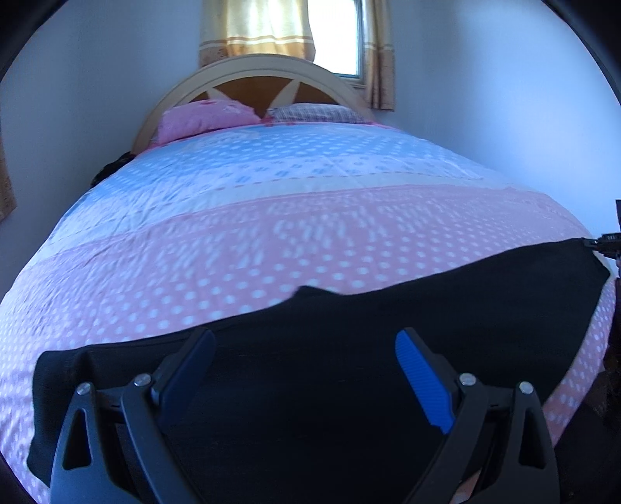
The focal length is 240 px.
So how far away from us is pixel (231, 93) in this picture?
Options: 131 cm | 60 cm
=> 131 cm
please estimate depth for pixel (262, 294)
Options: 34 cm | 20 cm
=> 20 cm
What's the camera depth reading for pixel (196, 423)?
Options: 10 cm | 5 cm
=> 10 cm
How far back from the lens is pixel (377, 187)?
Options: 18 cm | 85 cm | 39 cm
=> 39 cm
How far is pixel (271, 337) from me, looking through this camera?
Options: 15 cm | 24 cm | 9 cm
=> 15 cm
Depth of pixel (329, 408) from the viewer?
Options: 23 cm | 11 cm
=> 11 cm
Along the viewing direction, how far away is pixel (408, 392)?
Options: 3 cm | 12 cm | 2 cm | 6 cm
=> 12 cm
